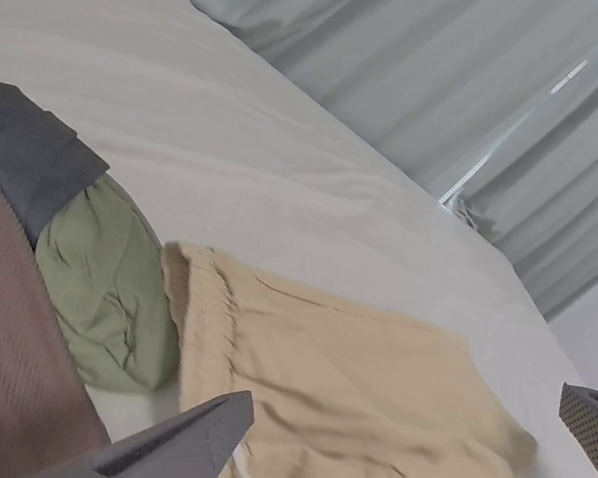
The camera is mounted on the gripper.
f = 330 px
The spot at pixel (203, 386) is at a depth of 7 in.
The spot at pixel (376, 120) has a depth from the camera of 43 in.
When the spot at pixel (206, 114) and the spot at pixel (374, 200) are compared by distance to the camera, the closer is the spot at pixel (206, 114).
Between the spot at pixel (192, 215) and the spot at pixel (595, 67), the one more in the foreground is the spot at pixel (192, 215).
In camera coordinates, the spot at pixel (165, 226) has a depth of 12 in.
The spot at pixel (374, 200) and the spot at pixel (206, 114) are 15 in apart.
